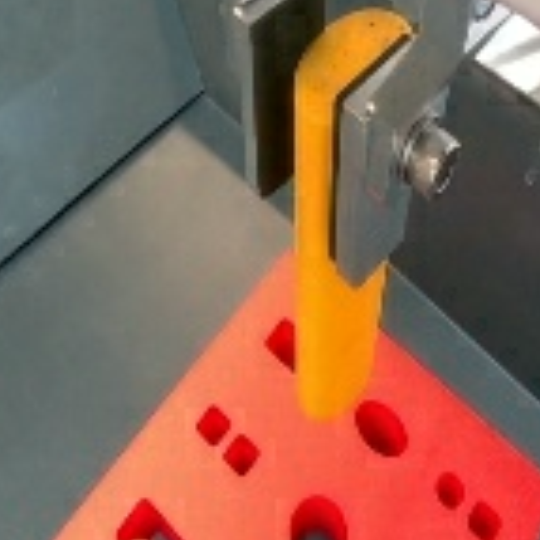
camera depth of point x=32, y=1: 53 cm
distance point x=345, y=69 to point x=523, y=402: 38 cm
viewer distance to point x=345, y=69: 13 cm
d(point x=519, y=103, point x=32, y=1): 41 cm
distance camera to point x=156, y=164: 57 cm
